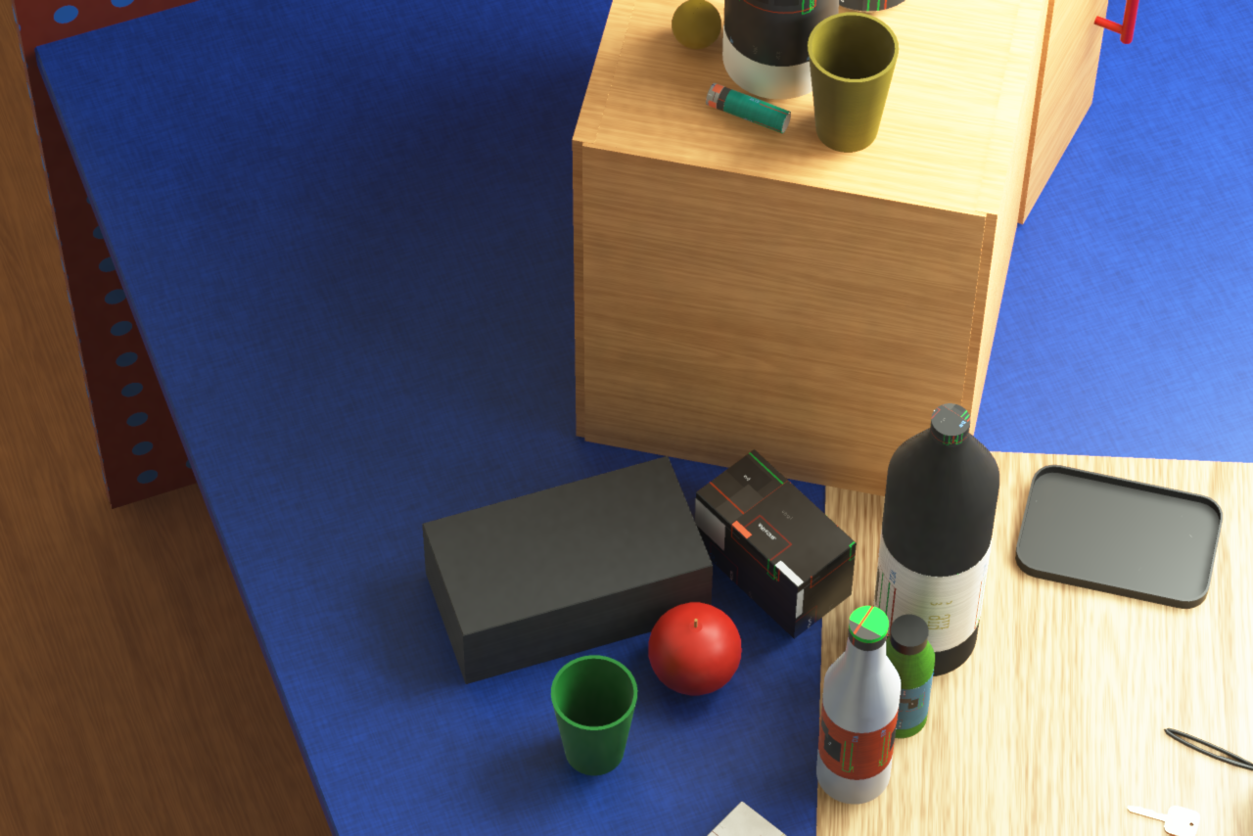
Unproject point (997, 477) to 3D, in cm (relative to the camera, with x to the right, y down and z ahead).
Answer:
(28.9, 4.6, 305.5)

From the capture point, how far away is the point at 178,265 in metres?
3.464

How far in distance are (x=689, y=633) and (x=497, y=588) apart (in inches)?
6.30

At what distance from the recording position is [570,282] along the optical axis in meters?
3.455

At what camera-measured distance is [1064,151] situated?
3540 millimetres

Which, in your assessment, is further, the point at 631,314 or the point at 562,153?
the point at 562,153

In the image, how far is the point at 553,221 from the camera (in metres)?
3.493

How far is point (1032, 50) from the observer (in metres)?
3.077

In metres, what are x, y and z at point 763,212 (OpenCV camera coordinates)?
(0.106, -0.159, 3.042)

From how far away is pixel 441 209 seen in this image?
350.0 centimetres

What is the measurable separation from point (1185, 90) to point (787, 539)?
0.665 metres

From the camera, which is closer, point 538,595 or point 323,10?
point 538,595

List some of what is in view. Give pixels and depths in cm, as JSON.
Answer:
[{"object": "bottle", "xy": [858, 714], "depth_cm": 304.4}, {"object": "ball", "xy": [696, 23], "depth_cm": 304.7}]

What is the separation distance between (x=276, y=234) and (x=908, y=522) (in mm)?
726

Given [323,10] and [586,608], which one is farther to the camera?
[323,10]

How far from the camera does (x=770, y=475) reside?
324.1 centimetres

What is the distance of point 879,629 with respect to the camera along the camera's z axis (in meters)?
2.982

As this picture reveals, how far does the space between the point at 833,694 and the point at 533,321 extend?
54.3cm
